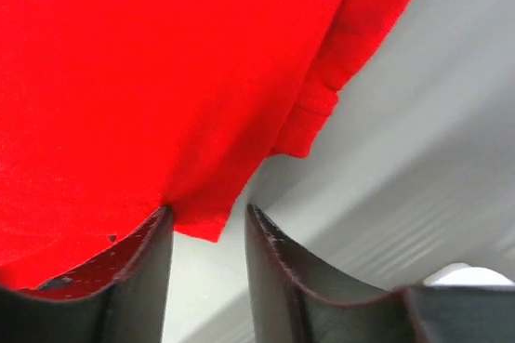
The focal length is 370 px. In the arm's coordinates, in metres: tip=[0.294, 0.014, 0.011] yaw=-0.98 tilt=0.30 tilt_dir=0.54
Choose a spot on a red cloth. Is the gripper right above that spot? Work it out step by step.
Red cloth: pixel (109, 80)
Where the gripper would land: (208, 212)
Offset right in the image: about -0.031 m
Offset up in the image: about 0.057 m
Image right, in the arm's axes = (cos(yaw), sin(yaw)) = (cos(-0.98), sin(-0.98)) = (0.557, -0.830)
Image up, in the arm's axes = (-sin(yaw), cos(yaw)) = (0.830, 0.557)
Move = offset right * image right + offset up * image up = -0.031 * (0.557, -0.830) + 0.057 * (0.830, 0.557) = (0.030, 0.057) m
New position = tip + move = (0.294, 0.014) + (0.030, 0.057) = (0.324, 0.071) m
Length of the move = sqrt(0.030^2 + 0.057^2) = 0.064 m
Lined up (within 0.02 m)? 0.064 >= 0.02, so no
